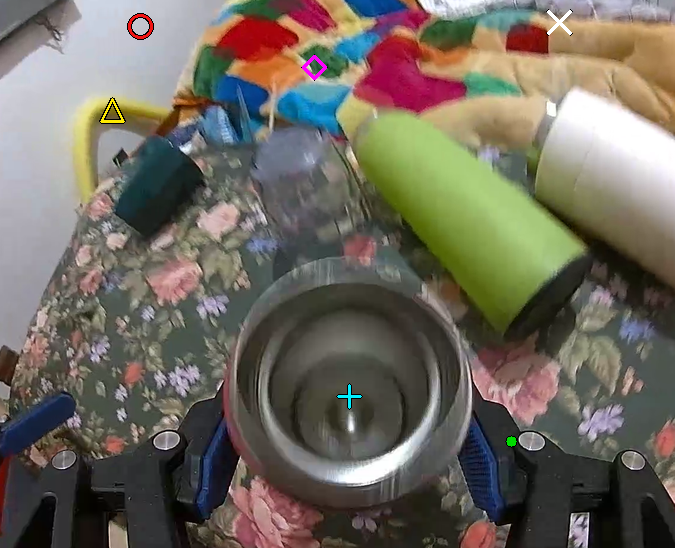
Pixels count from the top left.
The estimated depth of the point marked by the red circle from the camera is 1131 millimetres.
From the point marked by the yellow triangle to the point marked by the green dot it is 1520 millimetres.
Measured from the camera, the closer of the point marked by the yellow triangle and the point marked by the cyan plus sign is the point marked by the cyan plus sign.
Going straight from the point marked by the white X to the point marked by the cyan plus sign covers 717 millimetres.
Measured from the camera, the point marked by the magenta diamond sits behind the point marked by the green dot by 566 millimetres.
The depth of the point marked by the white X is 449 millimetres.
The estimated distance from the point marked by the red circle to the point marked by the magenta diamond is 1136 millimetres.
